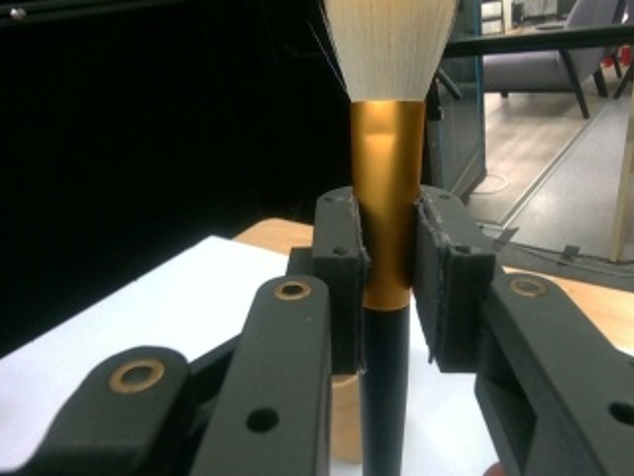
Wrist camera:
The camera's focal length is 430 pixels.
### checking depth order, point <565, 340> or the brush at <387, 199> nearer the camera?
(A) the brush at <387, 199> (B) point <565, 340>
B

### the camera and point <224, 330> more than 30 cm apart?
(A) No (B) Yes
B

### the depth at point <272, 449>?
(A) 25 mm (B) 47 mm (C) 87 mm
B

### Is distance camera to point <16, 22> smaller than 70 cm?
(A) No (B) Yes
A

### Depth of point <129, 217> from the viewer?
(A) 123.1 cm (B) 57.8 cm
A

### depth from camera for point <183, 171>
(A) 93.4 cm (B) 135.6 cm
B

